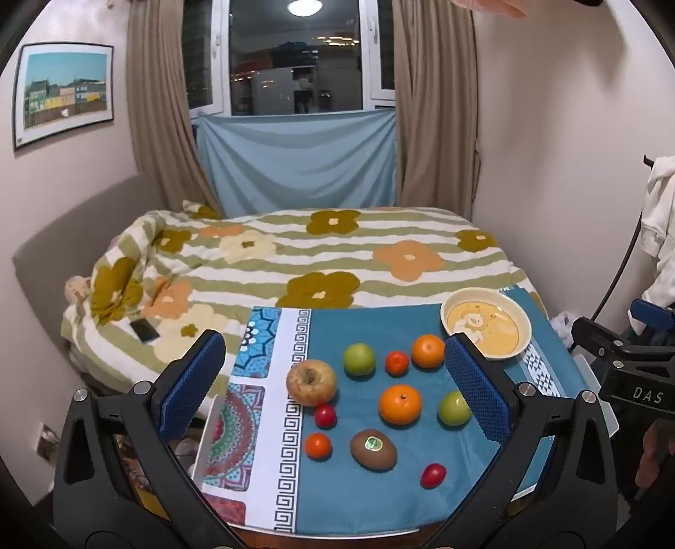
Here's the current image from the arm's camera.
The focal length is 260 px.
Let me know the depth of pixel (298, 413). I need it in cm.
~33.3 centimetres
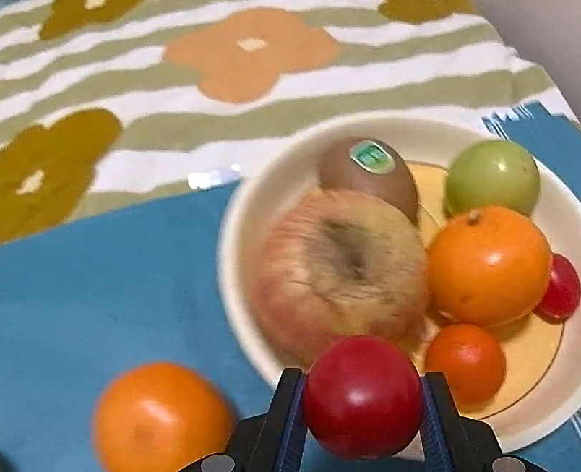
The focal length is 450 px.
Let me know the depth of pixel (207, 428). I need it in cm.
~15.0 centimetres
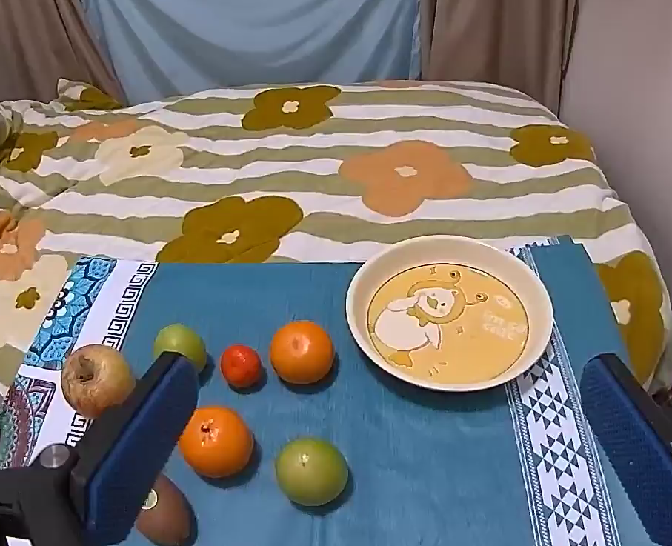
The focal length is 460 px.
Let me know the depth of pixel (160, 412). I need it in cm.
~9.6 centimetres
